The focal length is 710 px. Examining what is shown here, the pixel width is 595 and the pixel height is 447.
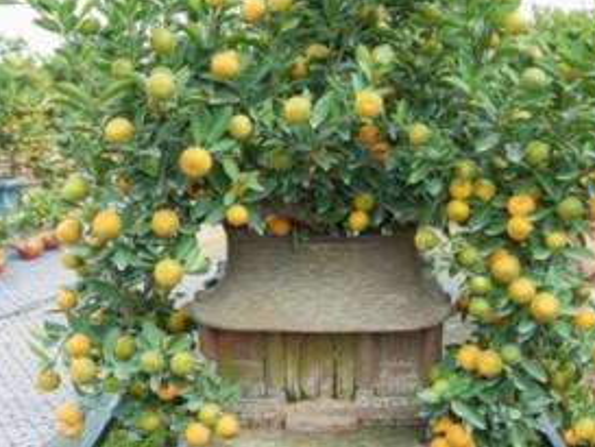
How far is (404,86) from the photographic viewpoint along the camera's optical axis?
182cm

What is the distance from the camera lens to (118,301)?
1.89 metres

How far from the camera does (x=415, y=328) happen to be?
1.84 meters

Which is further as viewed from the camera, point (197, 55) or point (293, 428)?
point (293, 428)

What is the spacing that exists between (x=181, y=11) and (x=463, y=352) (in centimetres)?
108

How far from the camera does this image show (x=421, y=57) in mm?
1782

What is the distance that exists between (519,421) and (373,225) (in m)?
0.62

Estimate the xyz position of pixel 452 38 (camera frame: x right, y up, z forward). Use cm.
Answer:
(36, 43, 165)

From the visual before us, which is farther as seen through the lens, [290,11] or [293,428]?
[293,428]

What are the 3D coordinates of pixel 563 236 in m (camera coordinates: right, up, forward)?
(0.64, -0.03, 1.71)

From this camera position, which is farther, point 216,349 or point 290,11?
point 216,349

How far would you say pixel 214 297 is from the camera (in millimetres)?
1947

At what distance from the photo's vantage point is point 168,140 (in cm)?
169

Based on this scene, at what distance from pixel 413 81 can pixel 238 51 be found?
17.8 inches

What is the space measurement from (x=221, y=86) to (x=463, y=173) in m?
0.62

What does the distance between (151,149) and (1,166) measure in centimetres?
1255

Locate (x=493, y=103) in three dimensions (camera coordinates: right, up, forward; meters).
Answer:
(0.45, 0.28, 1.62)

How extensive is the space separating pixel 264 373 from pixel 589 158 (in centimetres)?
102

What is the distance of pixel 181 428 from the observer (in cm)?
186

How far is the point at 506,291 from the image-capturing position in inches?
67.9

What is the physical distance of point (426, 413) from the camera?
1.91 meters
